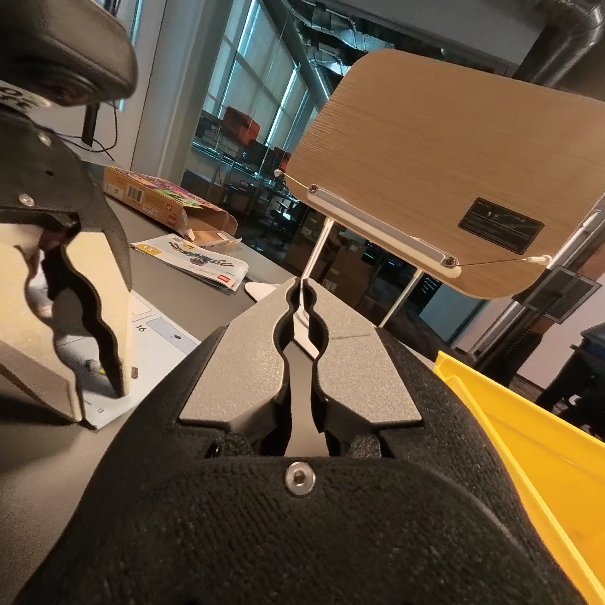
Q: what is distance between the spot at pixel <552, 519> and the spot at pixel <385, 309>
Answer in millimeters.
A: 3944 mm
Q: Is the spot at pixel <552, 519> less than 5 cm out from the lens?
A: no
